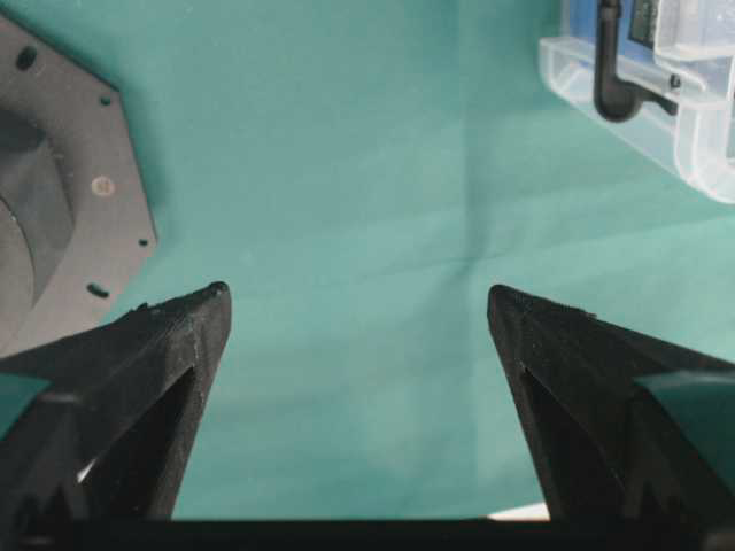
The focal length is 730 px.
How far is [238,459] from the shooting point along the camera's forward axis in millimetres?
506

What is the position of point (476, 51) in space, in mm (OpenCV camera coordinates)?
(67, -122, 405)

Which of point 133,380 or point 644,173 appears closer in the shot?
point 133,380

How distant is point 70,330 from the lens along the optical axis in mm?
422

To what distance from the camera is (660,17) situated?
261 mm

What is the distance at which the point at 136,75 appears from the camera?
378mm

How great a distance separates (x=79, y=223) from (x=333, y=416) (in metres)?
0.21

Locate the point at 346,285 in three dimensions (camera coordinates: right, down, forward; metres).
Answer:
(-0.006, 0.009, 0.457)

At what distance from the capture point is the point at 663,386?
0.10 m

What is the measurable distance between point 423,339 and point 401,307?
0.03m

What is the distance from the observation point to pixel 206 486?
0.51 metres

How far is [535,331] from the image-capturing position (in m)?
0.13

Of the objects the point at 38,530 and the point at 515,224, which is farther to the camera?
the point at 515,224

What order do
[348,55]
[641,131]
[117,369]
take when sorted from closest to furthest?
[117,369], [641,131], [348,55]

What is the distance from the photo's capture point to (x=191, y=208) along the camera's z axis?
1.364ft

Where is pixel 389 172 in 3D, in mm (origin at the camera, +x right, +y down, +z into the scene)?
(20, -57, 428)

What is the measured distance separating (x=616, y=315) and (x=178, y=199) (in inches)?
11.99

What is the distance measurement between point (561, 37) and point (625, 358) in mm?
334

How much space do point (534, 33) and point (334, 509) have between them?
0.36m

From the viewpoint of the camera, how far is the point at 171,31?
371mm

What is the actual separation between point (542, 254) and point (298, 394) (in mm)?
186

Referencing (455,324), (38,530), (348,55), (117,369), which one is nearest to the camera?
(38,530)
